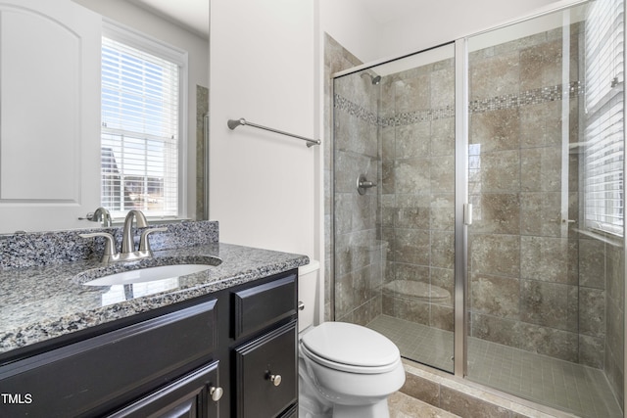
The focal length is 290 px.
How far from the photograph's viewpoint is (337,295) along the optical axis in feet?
6.76

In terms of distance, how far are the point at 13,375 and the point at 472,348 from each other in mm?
2065

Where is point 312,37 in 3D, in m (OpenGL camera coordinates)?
(-0.01, 1.11, -1.89)

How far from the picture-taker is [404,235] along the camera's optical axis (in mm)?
2264

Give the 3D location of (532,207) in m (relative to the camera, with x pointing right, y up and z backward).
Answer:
(1.41, 0.01, -1.89)

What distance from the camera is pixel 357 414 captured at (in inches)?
49.6

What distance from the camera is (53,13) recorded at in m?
0.85

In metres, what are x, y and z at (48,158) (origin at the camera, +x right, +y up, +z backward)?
(-0.75, 0.14, -0.83)

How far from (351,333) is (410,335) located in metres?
0.88

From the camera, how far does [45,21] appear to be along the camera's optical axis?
828mm

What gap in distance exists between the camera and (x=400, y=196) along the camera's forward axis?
7.29ft

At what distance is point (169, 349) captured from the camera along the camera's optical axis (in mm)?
561

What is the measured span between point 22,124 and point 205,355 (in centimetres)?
79

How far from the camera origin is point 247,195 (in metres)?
1.44

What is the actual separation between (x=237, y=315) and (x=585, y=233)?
6.48 feet

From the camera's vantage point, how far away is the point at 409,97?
2.17 meters

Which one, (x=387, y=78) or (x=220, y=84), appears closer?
(x=220, y=84)

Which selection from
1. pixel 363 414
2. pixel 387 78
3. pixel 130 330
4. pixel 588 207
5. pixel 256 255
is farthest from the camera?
pixel 387 78

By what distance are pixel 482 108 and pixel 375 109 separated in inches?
28.4

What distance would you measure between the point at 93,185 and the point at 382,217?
184cm

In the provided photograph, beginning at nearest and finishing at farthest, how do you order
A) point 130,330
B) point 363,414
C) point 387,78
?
point 130,330
point 363,414
point 387,78

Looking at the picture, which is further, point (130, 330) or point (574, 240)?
point (574, 240)
